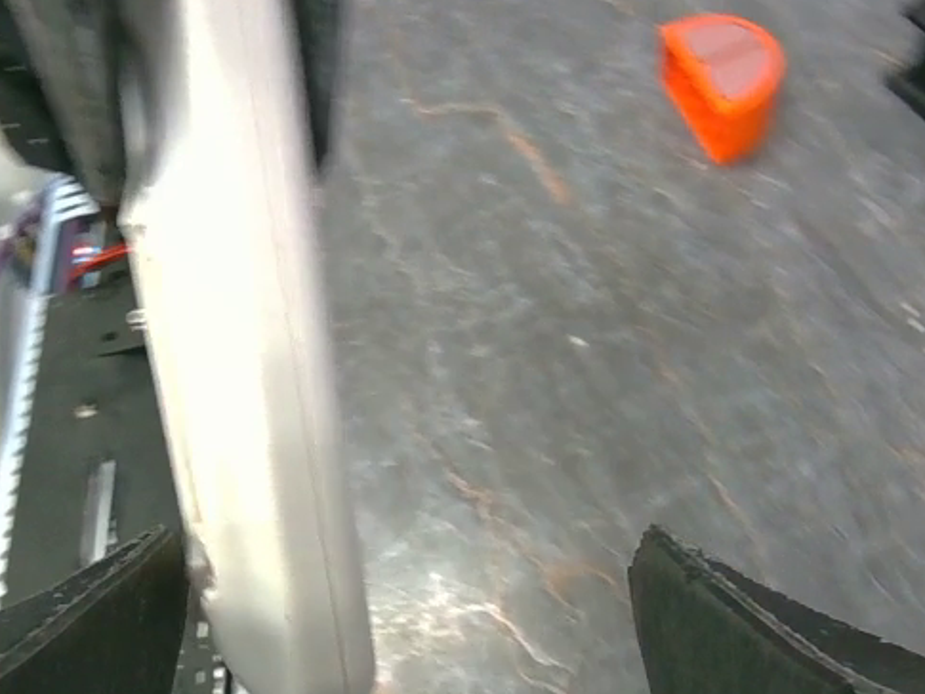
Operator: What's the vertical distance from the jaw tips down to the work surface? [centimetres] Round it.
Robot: ~17 cm.
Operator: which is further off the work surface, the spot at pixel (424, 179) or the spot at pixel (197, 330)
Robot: The spot at pixel (197, 330).
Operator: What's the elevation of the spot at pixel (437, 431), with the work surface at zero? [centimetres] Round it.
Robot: ~0 cm.
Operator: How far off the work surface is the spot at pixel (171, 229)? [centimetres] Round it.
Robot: ~24 cm.
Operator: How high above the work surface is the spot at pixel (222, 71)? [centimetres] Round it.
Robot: ~25 cm.
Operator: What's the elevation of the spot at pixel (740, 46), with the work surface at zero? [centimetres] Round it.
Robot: ~3 cm.
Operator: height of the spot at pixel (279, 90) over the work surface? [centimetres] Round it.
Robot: ~25 cm.
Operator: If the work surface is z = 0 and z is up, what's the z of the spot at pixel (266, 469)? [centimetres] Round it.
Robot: ~22 cm.
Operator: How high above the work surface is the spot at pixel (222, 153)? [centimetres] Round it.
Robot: ~25 cm.
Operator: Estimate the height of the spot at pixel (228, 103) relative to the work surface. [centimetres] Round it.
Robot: ~25 cm.
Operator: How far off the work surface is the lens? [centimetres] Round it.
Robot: ~31 cm.
